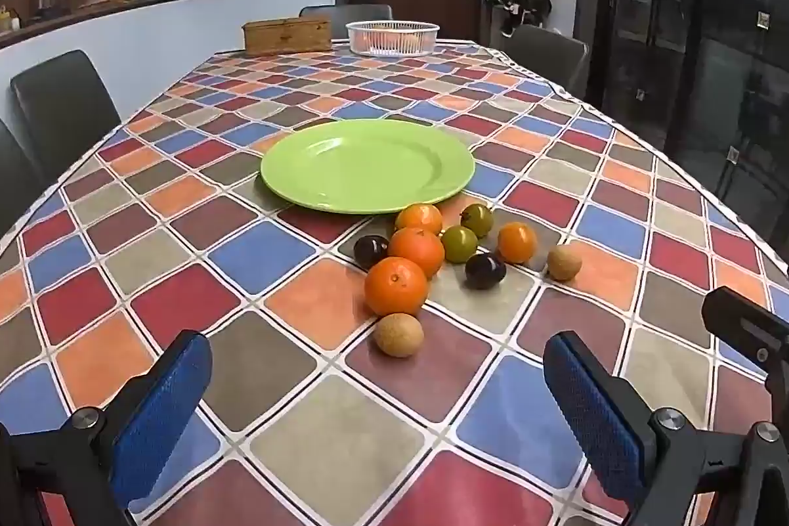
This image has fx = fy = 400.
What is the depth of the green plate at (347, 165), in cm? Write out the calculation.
True span ≈ 22.0 cm
Edges: (260, 170), (474, 162)
Span in pixels = √((474 - 260)² + (170 - 162)²) = 214 px
Depth = focal length × true span / span in pixels = 400 × 22.0 / 214 = 41.1 cm
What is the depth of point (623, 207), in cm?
38.2
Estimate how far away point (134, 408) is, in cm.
6.6
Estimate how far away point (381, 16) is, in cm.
141.7
